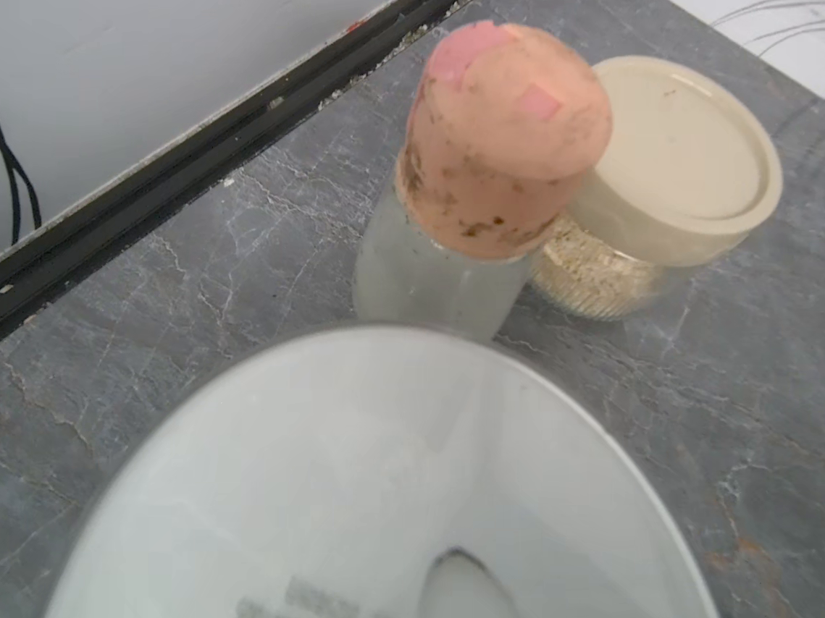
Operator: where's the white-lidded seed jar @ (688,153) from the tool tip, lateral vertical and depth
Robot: 11.2 centimeters right, then 4.5 centimeters up, then 11.1 centimeters forward
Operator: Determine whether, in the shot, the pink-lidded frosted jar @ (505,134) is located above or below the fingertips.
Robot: above
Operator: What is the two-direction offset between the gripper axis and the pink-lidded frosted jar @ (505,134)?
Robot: 2.9 centimeters right, then 6.4 centimeters up
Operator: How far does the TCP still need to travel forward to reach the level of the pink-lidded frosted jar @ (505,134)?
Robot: approximately 4.8 centimeters
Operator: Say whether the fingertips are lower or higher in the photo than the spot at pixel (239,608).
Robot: higher
